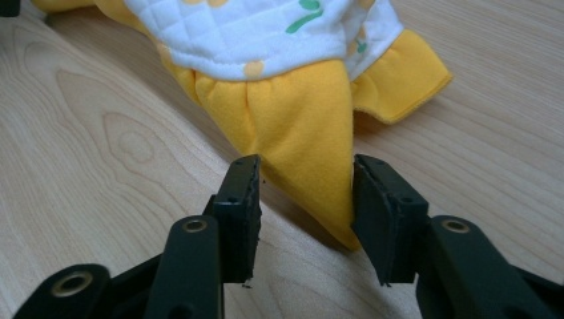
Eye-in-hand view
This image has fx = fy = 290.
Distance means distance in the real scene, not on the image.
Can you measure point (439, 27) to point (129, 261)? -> 20.3 cm.
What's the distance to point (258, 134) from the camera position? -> 9.3 cm.
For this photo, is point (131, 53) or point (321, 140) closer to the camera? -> Point (321, 140).
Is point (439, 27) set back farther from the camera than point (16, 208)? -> Yep.
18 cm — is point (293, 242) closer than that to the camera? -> Yep.
